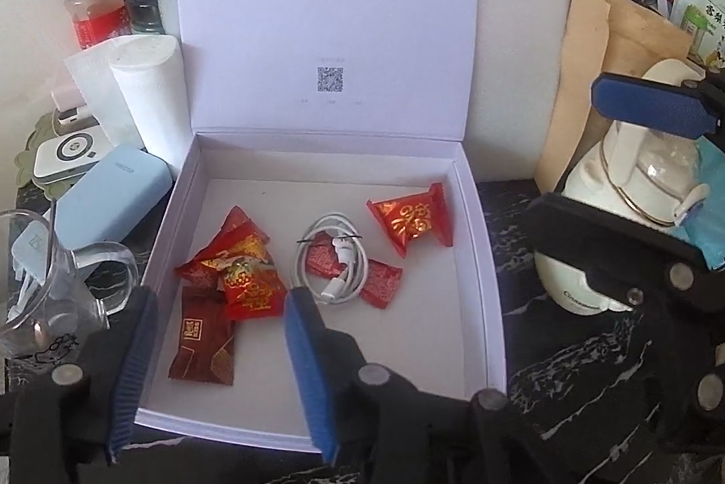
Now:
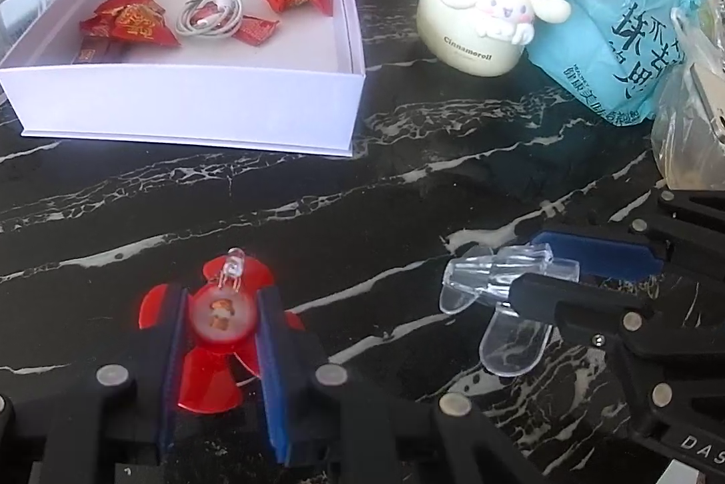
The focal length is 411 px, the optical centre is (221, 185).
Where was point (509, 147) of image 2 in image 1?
[597, 397]
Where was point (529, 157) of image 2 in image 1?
[611, 402]
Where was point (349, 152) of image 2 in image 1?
hidden
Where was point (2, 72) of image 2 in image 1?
hidden
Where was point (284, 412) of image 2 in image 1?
on the gripper
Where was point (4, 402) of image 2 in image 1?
on the gripper
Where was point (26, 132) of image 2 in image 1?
[139, 421]
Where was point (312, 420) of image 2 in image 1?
on the gripper
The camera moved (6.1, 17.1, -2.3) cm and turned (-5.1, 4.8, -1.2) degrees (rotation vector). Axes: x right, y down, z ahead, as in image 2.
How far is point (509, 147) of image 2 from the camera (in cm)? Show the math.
In image 1: (597, 397)
Lens distortion: too large to triangulate
Depth by eye: about 23.0 cm
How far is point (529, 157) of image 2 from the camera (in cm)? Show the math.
In image 1: (611, 402)
Lens distortion: too large to triangulate
Depth by eye: about 22.3 cm
